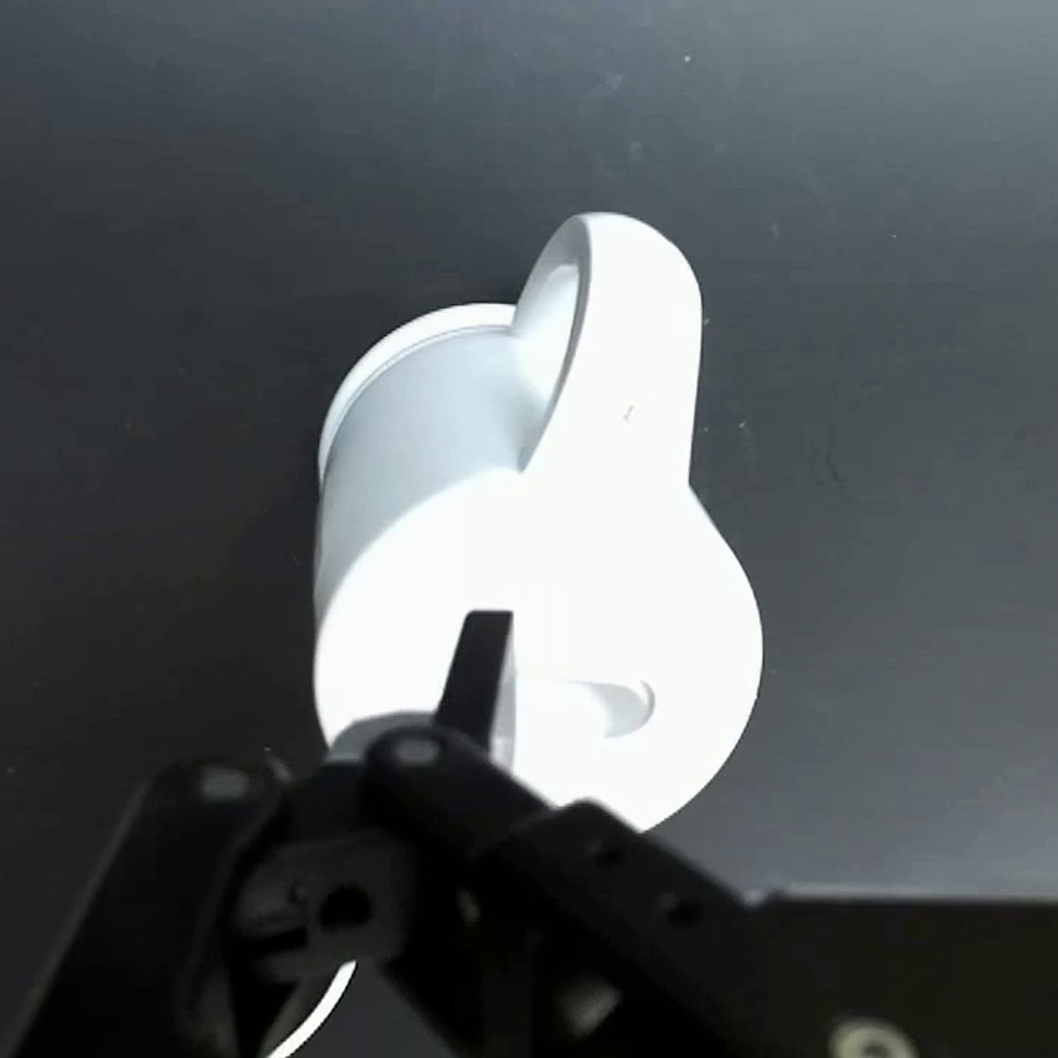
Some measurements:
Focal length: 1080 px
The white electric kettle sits 28.0 centimetres from the camera.
